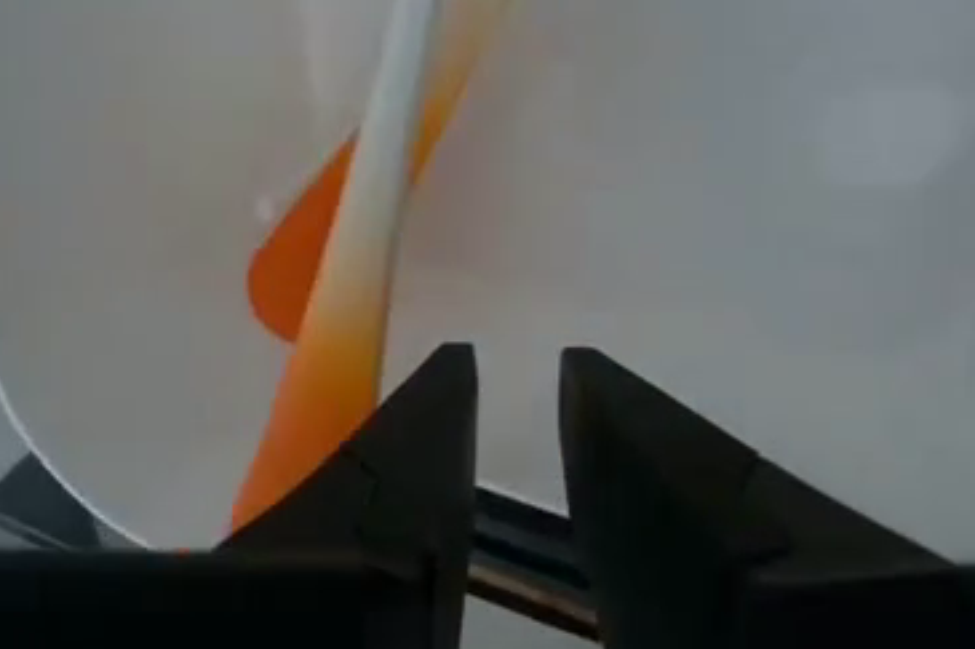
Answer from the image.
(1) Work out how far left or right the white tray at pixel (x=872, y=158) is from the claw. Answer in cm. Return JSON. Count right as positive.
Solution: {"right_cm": 5.5}
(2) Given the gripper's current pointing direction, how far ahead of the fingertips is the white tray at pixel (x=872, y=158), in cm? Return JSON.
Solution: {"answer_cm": 3.5}
